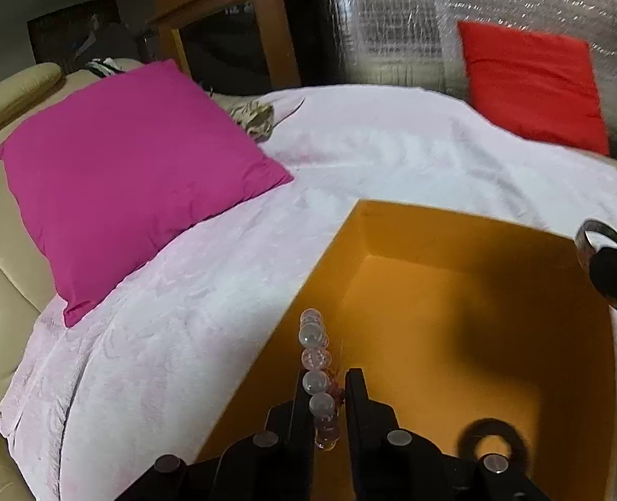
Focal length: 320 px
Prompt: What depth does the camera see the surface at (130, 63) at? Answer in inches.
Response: Depth: 28.9 inches.

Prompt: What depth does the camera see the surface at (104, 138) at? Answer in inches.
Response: Depth: 14.4 inches.

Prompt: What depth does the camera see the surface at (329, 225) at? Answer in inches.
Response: Depth: 13.8 inches.

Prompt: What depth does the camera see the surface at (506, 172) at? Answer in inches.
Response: Depth: 15.1 inches.

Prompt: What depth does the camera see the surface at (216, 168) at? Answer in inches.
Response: Depth: 16.8 inches.

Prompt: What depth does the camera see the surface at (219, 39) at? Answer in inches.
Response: Depth: 30.1 inches.

